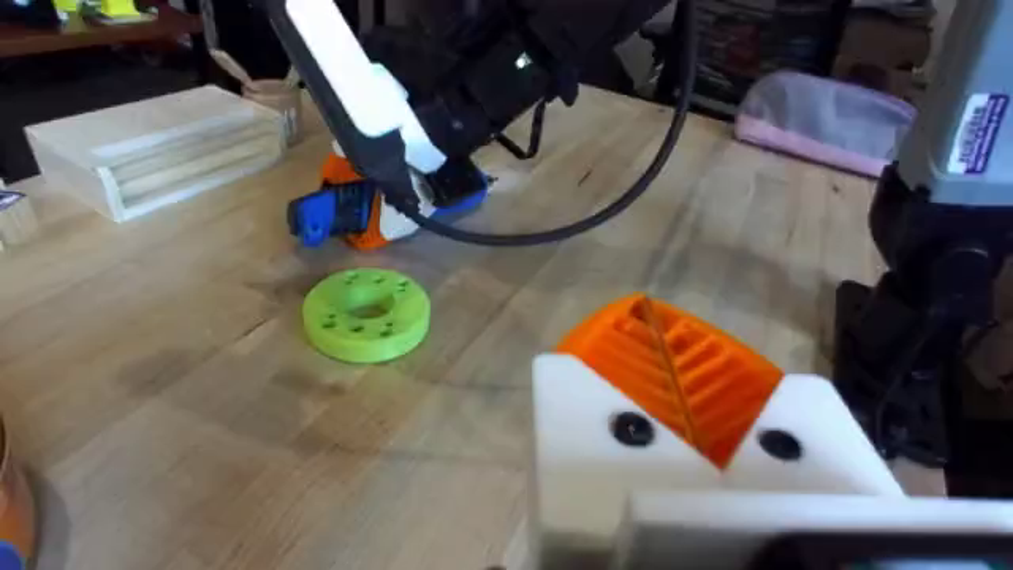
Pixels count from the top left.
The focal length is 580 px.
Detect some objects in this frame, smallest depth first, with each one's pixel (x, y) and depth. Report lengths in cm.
- green ring: [364, 315], 42.1 cm
- wooden box: [127, 162], 49.3 cm
- wooden cup: [279, 95], 61.3 cm

